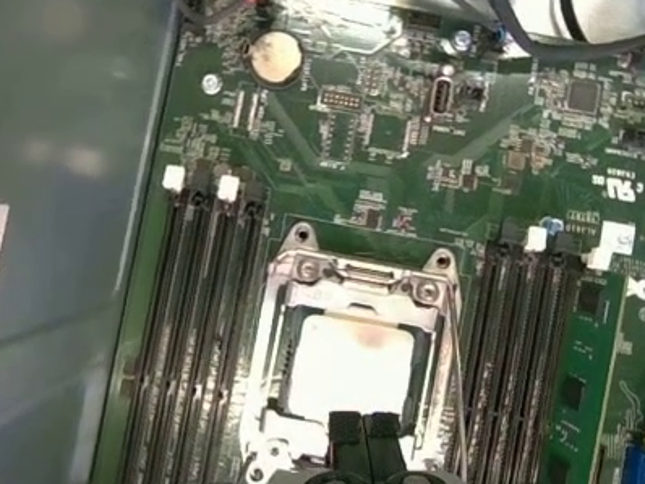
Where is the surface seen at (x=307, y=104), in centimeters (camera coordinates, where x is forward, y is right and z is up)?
(25.1, -0.6, 5.4)

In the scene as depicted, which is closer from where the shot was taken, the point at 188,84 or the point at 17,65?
the point at 17,65

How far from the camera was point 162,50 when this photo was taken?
244mm

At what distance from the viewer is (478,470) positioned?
253 millimetres

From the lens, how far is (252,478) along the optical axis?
25.3 cm

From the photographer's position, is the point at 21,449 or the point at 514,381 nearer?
the point at 21,449

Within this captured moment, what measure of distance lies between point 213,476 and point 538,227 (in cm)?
15.5

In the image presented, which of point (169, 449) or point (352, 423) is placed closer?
point (352, 423)

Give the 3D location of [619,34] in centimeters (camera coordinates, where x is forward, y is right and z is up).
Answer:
(26.3, 12.5, 8.7)

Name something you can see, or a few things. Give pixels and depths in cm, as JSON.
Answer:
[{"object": "cpu cover", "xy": [363, 269], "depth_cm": 24.7}, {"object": "case wall", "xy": [23, 122], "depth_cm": 14.8}]

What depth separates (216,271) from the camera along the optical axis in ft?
0.819

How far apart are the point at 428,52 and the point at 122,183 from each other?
12.8 cm

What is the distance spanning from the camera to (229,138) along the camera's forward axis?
252mm

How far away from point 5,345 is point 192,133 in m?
0.115

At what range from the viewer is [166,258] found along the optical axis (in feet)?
0.818

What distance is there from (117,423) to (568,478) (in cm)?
16.8

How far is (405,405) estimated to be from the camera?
249 millimetres

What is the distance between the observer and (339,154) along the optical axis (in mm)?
251
